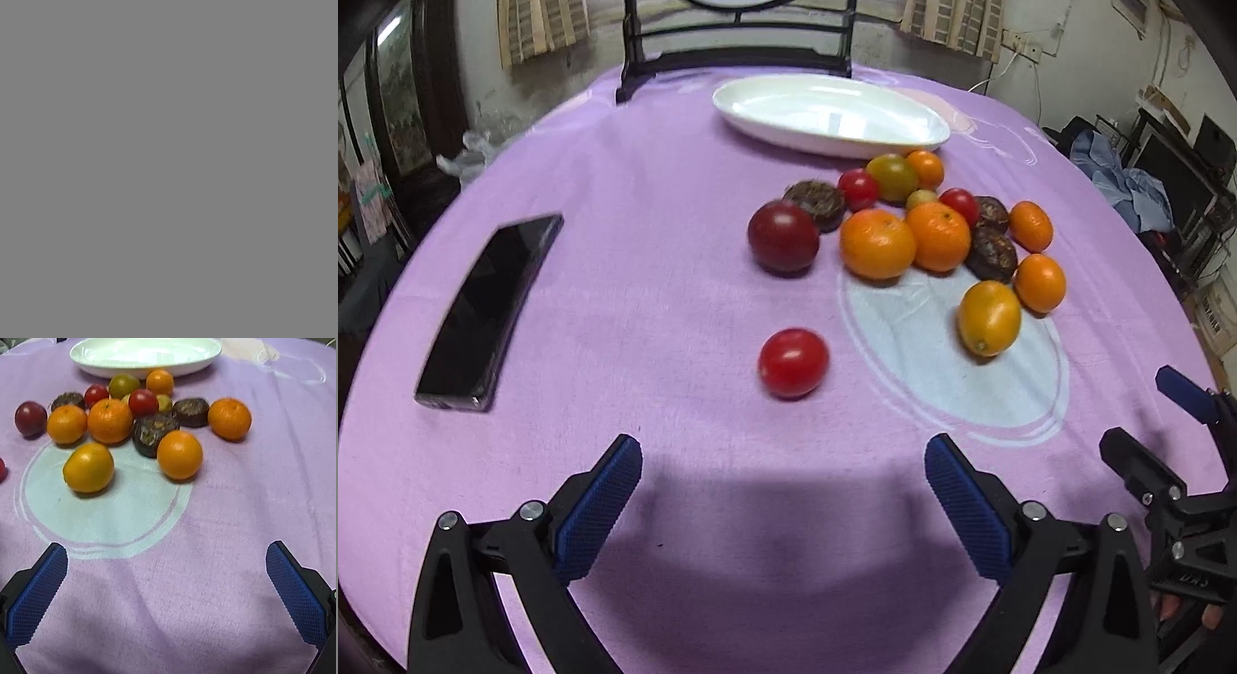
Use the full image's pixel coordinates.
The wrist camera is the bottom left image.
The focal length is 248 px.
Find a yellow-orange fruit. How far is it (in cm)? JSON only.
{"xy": [88, 466], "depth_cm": 17.3}
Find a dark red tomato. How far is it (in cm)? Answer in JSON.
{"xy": [30, 417], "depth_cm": 22.8}
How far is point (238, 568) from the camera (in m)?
0.15
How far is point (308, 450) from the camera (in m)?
0.23
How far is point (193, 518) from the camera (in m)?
0.18
